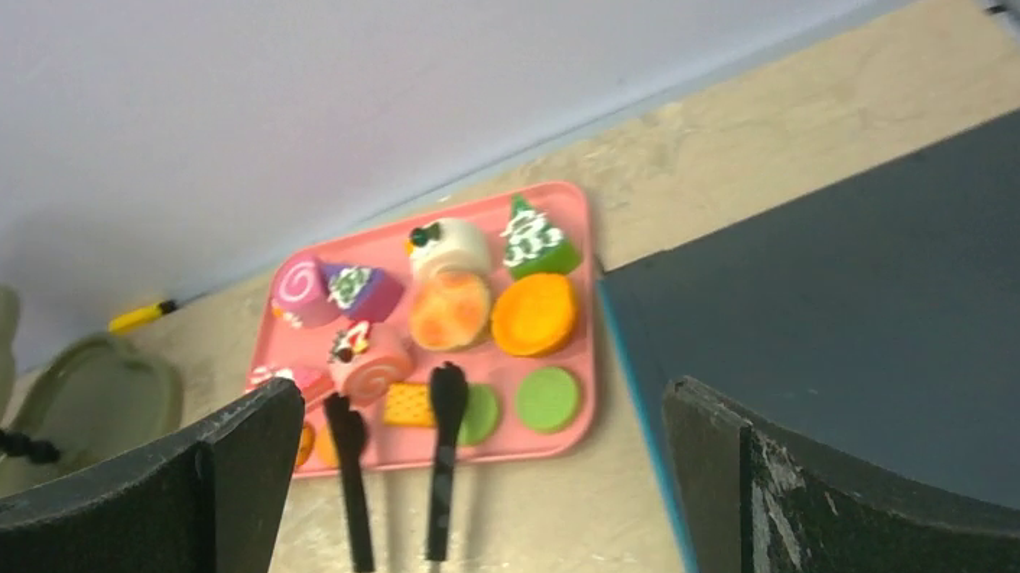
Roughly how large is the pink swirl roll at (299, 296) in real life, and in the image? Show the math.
Actual span ≈ 6.3 cm
Opposite edges: (285, 263), (313, 327)
Span in the image = sqrt((313 - 285)^2 + (327 - 263)^2) = 70 px
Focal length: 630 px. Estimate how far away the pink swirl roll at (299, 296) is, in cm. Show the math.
Depth = focal length * actual span / span in the image = 630 * 6.3 / 70 = 56.7 cm
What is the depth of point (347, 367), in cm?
44.5
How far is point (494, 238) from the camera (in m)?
0.505
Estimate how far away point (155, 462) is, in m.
0.087
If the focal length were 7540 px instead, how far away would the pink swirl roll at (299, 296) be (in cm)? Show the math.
Depth = focal length * actual span / span in the image = 7540 * 6.3 / 70 = 678.6 cm
